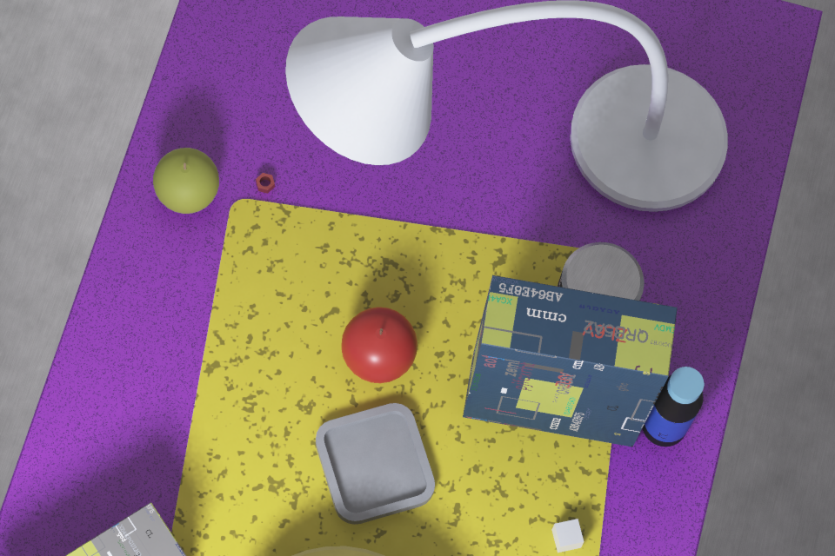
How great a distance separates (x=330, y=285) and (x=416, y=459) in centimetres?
18.6

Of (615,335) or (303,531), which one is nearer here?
(615,335)

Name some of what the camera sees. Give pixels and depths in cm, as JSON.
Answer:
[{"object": "tray", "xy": [375, 463], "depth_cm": 206.7}, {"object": "nut", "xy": [264, 177], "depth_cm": 216.0}]

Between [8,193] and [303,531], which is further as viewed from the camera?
[8,193]

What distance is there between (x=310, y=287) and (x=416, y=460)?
0.193 m

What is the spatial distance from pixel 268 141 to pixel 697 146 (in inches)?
16.14

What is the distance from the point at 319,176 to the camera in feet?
7.117

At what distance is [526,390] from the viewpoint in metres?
1.990

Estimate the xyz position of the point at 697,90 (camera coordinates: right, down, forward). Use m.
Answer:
(0.270, -0.181, 2.204)

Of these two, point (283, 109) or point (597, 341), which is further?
point (283, 109)

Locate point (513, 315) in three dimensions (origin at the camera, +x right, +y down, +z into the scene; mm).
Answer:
(80, 32, 1909)

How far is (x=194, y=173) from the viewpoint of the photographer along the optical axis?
2.103m

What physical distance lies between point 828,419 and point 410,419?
3.322 feet

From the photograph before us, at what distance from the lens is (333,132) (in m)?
1.906

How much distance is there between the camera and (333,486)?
2.048 metres

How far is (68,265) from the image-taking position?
2.949 meters

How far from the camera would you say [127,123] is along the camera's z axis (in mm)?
3024

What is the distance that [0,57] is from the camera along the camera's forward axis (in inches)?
120.00
